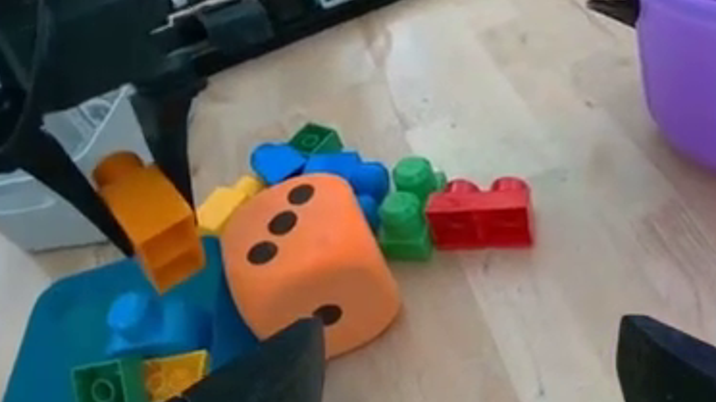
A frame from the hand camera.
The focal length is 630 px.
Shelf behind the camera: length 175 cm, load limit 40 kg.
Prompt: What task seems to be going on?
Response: Sorting toy bricks into a tray

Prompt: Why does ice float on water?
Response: Ice is less dense than liquid water.

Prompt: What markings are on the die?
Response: It has black dots, with three in a row on one face.

Prompt: the depth at point (43,158)?
Response: 0.28 m

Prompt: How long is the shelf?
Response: 175 cm

Prompt: please estimate depth for the teal tray at (43,368)
Response: 0.37 m

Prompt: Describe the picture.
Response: Black robot grippers work over a pale wooden table with colourful toy bricks, a large orange die, a blue tray and part of a purple container.

